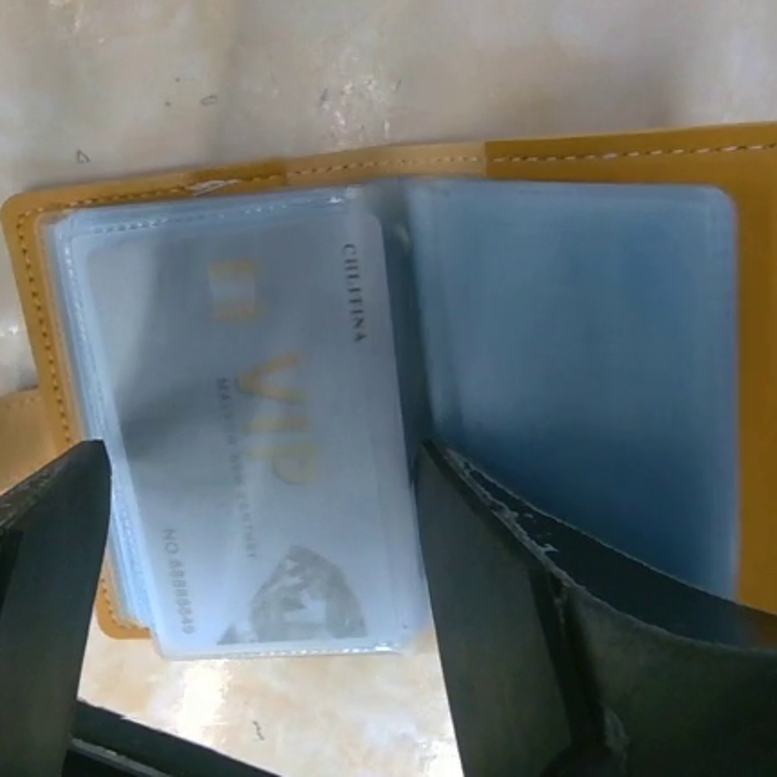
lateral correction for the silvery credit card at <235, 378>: Left 4 millimetres.
